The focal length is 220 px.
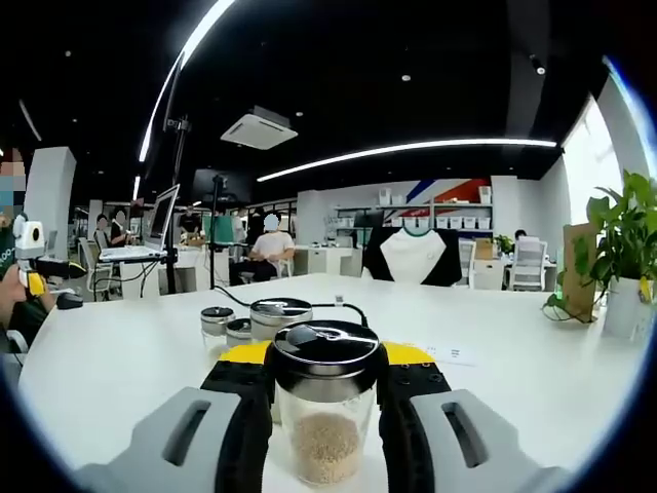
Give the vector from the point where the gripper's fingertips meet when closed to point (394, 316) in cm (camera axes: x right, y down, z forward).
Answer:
(15.3, 12.0, 36.4)

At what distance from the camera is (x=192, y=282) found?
5.966ft

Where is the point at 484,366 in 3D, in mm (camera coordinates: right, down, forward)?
(239, 185, 225)

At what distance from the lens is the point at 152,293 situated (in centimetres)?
142.5

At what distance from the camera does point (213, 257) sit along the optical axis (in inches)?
69.02

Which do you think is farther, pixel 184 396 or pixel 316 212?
pixel 316 212

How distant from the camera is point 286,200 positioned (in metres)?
5.461

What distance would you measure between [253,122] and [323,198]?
3.062 metres

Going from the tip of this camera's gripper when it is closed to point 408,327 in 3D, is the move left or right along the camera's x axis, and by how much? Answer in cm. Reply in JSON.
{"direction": "right", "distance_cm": 16.3}

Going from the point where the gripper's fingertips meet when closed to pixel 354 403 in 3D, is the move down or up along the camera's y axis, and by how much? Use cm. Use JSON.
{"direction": "down", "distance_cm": 1.9}

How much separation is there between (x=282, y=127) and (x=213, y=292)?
2.939m

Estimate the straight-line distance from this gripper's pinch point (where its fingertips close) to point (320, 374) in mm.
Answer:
52

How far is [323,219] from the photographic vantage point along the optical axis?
541.8 cm

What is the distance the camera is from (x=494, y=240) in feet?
7.404

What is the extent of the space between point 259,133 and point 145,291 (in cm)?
273.7

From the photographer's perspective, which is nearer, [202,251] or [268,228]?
[202,251]

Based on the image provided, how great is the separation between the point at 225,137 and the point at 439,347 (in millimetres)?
3771

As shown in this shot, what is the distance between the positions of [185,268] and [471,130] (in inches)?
183.50

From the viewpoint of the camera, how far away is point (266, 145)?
3.394 meters

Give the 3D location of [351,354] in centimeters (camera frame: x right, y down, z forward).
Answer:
(1.1, 4.9, 8.7)

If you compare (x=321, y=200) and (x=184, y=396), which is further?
(x=321, y=200)

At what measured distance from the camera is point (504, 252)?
2152 millimetres

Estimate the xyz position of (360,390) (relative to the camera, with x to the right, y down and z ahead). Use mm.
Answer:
(15, 67, 83)

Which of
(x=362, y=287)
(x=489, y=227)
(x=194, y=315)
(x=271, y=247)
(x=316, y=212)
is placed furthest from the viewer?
(x=316, y=212)

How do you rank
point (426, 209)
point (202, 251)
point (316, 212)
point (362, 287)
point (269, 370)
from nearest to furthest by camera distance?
point (269, 370) → point (362, 287) → point (202, 251) → point (426, 209) → point (316, 212)

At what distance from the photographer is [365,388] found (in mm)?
85

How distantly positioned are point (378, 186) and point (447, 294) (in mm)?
4997
